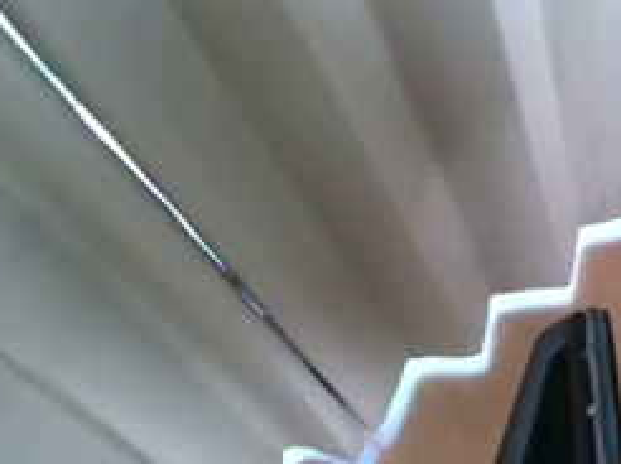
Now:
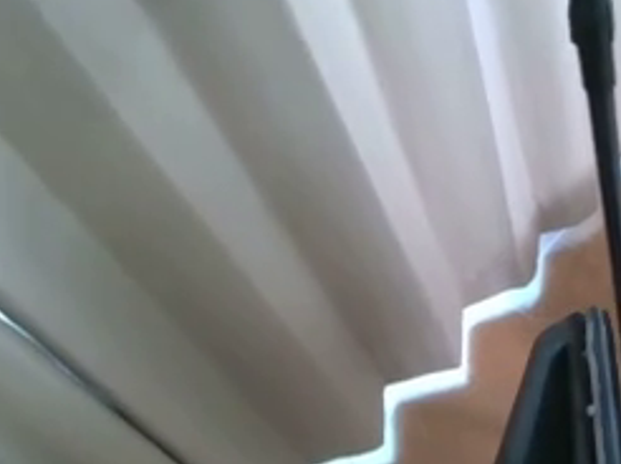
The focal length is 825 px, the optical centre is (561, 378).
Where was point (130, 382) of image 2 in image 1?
[250, 253]
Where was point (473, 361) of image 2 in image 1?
[580, 284]
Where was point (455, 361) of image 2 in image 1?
[564, 281]
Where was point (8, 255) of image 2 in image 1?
[157, 118]
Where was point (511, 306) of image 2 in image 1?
out of view
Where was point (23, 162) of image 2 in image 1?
[183, 31]
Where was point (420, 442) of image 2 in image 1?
[513, 355]
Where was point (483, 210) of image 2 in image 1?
out of view
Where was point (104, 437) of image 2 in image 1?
[219, 300]
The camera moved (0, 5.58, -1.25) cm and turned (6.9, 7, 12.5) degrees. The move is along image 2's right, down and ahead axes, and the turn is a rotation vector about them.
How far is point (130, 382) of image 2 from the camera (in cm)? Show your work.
Match in image 1: (250, 253)
Lens distortion: small
Corrected for the turn = (250, 253) rotated by (-6.9, -7, -12.5) degrees = (122, 433)
Parallax in y = 433 − 382 = 51 px
Pixels from centre = 433 − 378 = 55 px
Depth = (focal length × move down − pixels from centre × move ahead) ÷ parallax = (825 × 5.58 − 55 × (-1.25)) ÷ 51 = (4603.5 − (-68.75)) ÷ 51 = 4672.25 ÷ 51 = 91.6 cm
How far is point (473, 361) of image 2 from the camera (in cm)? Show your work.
Match in image 1: (580, 284)
Lens distortion: small
Corrected for the turn = (580, 284) rotated by (-6.9, -7, -12.5) degrees = (470, 392)
Parallax in y = 392 − 361 = 31 px
Pixels from centre = 392 − 378 = 14 px
Depth = (focal length × move down − pixels from centre × move ahead) ÷ parallax = (825 × 5.58 − 14 × (-1.25)) ÷ 31 = (4603.5 − (-17.5)) ÷ 31 = 4621 ÷ 31 = 149.1 cm
